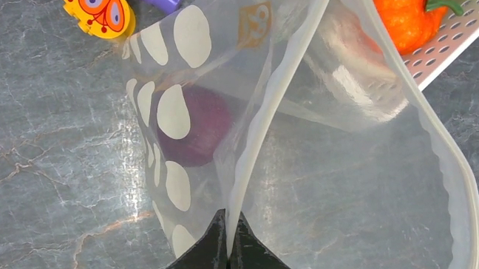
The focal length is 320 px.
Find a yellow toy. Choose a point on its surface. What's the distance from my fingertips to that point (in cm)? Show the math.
Where the fingertips would meet: pixel (230, 216), depth ≈ 14.9 cm
Yellow toy: pixel (103, 14), depth ≈ 25.5 cm
Forward = object depth - fingertip depth = 25.5 - 14.9 = 10.6 cm
Right of the fingertips ≈ -10.3 cm
Down from the fingertips ≈ -14.9 cm
Total distance = √(forward² + right² + down²) = √(10.6² + (-10.3)² + (-14.9)²) = 21.0 cm
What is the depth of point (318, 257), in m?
0.39
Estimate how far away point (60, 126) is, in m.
0.30
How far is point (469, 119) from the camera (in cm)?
36.6
